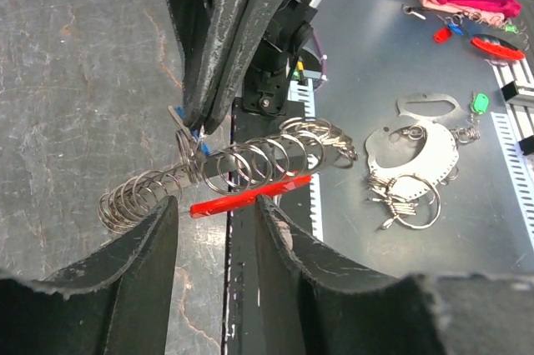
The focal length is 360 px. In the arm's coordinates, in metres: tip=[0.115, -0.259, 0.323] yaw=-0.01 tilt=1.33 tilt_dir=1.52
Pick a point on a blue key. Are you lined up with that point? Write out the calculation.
Blue key: at (196, 137)
Going straight down, the gripper lands at: (180, 284)
Offset right in the image ~ -0.009 m (as if seen from straight overhead; perspective puts the point's pixel right of the landing spot)
Offset up in the image ~ 0.015 m
Image right, in the arm's axes = (cos(yaw), sin(yaw)) = (cos(-0.01), sin(-0.01)) = (1.000, -0.010)
Image up, in the arm's axes = (-sin(yaw), cos(yaw)) = (0.010, 1.000)
Move = offset right * image right + offset up * image up = -0.009 * (1.000, -0.010) + 0.015 * (0.010, 1.000) = (-0.009, 0.015) m
Goal = tip + move = (0.115, -0.259) + (-0.009, 0.015) = (0.106, -0.244) m
Length of the move = sqrt((-0.009)**2 + 0.015**2) = 0.017 m
Lined up (within 0.02 m)? 0.017 < 0.02, so yes
